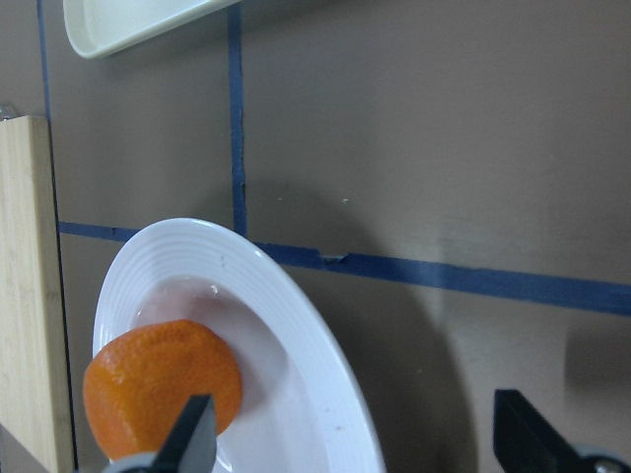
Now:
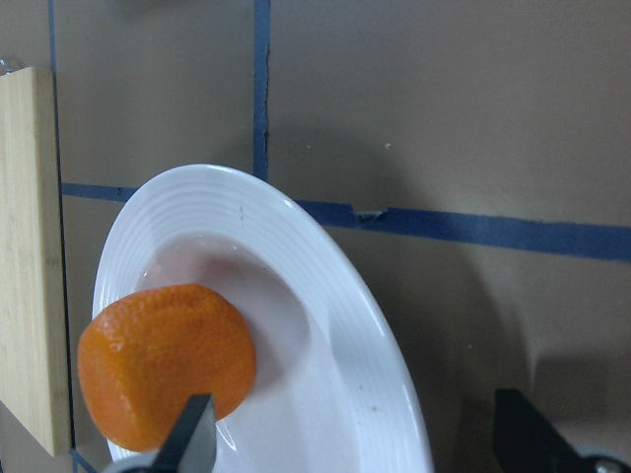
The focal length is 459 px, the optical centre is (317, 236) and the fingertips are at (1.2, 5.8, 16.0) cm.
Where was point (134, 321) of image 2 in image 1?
[133, 357]
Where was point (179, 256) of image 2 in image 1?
[170, 295]
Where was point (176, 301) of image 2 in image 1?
[169, 336]
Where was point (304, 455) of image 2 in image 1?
[286, 469]
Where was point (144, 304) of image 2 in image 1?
[141, 341]
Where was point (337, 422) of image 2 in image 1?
[313, 439]
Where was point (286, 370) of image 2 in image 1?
[268, 394]
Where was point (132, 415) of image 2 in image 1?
[133, 439]
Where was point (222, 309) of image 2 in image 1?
[210, 342]
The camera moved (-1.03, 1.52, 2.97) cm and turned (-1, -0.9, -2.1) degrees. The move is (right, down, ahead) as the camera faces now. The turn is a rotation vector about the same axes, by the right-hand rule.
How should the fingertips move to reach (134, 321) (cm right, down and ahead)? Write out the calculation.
Same point in image 1: (133, 357)
Lens distortion: small
Corrected for the turn = (133, 357) rotated by (1, 0.9, 2.1) degrees = (138, 341)
Shift in y = 341 − 321 = 20 px
Pixels from centre = 341 − 236 = 105 px
Depth = (focal length × move down − pixels from centre × move ahead) ÷ shift = (459 × 1.52 − 105 × 2.97) ÷ 20 = (697.68 − 311.85) ÷ 20 = 385.83 ÷ 20 = 19.3 cm
Right of the camera = (x − centre x) × depth ÷ focal length = (134 − 317) × 19.3 ÷ 459 = -7.7 cm
Down from the camera = (y − centre y) × depth ÷ focal length = (321 − 236) × 19.3 ÷ 459 = 3.6 cm
Offset = (right, down, depth) − fingertips = (-7.7, 3.6, 19.3) − (1.2, 5.8, 16.0) = (-8.9, -2.2, 3.3) cm
Would closing now pinch that exact spot? no
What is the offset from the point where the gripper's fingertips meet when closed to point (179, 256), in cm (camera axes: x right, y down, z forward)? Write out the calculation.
Same point in image 1: (170, 295)
Lens distortion: small
Corrected for the turn = (170, 295) rotated by (1, 0.9, 2.1) degrees = (176, 281)
Shift in y = 281 − 256 = 25 px
Pixels from centre = 281 − 236 = 45 px
Depth = (focal length × move down − pixels from centre × move ahead) ÷ shift = (459 × 1.52 − 45 × 2.97) ÷ 25 = (697.68 − 133.65) ÷ 25 = 564.03 ÷ 25 = 22.6 cm
Right of the camera = (x − centre x) × depth ÷ focal length = (179 − 317) × 22.6 ÷ 459 = -6.8 cm
Down from the camera = (y − centre y) × depth ÷ focal length = (256 − 236) × 22.6 ÷ 459 = 1.0 cm
Offset = (right, down, depth) − fingertips = (-6.8, 1.0, 22.6) − (1.2, 5.8, 16.0) = (-8.0, -4.8, 6.6) cm
Would closing now pinch that exact spot? no
